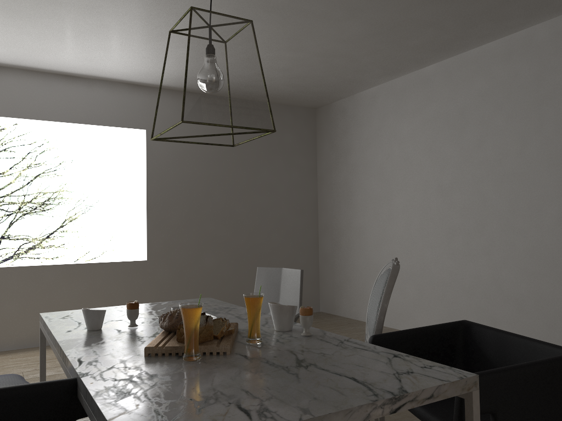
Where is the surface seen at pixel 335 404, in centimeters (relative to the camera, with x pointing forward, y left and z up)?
(106, -12, -42)

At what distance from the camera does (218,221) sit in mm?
5048

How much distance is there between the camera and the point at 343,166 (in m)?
5.30

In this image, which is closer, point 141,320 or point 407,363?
point 407,363

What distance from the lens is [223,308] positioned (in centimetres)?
236

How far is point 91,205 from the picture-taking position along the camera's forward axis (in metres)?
4.80

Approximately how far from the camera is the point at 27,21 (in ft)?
10.6

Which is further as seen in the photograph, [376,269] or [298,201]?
[298,201]

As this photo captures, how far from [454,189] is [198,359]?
3.16 meters

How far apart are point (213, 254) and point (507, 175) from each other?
9.32ft

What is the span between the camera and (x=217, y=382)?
1216 millimetres

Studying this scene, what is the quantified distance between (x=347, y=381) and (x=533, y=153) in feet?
9.45

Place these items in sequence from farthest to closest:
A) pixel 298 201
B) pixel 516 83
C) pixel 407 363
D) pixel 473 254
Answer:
pixel 298 201, pixel 473 254, pixel 516 83, pixel 407 363

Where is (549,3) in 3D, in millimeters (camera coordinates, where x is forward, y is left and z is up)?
(3096, -1709, 1321)

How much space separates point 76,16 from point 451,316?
11.8 feet

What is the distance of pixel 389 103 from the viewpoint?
4.69 m

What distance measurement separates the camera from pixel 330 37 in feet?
11.8

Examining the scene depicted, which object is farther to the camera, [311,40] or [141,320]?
[311,40]

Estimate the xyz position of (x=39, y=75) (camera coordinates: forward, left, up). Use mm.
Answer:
(4242, 2102, 1179)

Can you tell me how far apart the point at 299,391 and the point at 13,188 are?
4200mm

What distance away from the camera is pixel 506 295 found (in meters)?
3.62

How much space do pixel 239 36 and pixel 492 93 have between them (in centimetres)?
285

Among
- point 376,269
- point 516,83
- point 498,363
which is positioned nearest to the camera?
point 498,363
